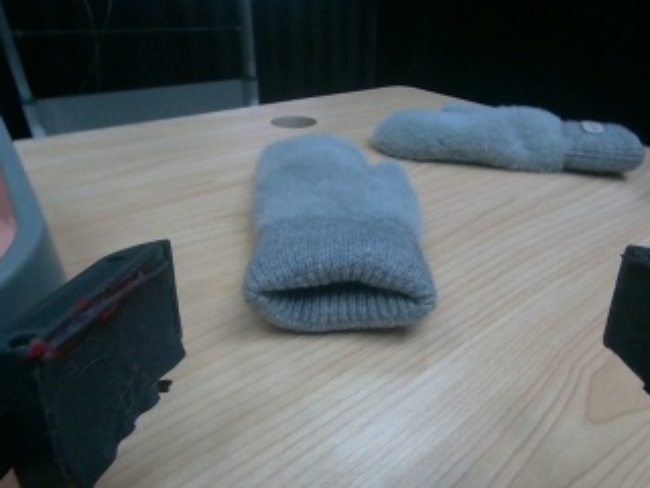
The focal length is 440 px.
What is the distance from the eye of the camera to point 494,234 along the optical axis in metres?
0.271

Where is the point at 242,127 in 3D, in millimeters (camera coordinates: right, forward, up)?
(-86, 473, 124)

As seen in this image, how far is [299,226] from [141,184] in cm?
18.7

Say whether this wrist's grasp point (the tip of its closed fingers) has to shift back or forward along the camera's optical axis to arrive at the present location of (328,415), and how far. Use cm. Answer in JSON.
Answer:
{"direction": "forward", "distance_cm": 4.5}

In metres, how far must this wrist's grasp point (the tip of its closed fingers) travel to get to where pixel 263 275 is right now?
0.079

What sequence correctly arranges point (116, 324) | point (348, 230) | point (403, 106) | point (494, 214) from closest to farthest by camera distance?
point (116, 324)
point (348, 230)
point (494, 214)
point (403, 106)

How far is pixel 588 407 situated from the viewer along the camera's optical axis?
0.516 feet

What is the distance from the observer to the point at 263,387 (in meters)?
0.169

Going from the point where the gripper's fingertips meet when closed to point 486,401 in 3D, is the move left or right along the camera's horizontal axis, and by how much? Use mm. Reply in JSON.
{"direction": "right", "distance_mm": 44}

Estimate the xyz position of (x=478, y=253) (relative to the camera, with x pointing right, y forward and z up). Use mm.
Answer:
(90, 252, -5)

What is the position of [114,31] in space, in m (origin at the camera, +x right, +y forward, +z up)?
(-0.763, 1.644, 0.774)

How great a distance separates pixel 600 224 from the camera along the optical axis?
0.282 metres

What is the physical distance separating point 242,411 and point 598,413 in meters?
0.130

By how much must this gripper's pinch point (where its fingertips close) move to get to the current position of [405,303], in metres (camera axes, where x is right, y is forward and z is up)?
(0.017, 0.069, -0.017)

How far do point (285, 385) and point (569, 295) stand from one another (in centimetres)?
15.0

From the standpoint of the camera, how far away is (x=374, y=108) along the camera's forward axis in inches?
21.38

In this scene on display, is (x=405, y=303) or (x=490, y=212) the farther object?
(x=490, y=212)

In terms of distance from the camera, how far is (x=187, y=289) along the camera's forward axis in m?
0.222

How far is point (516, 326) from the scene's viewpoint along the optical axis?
197 mm

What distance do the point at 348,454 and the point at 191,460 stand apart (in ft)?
0.165

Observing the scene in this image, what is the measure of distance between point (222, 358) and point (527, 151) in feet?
0.986

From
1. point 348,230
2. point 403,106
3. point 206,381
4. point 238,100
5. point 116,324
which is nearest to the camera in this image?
point 116,324

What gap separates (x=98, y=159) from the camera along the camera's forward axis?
385 mm

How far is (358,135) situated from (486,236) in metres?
0.219

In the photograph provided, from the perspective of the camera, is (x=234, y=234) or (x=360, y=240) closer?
(x=360, y=240)

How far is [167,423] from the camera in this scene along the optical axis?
0.155 m

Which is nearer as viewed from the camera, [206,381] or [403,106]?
[206,381]
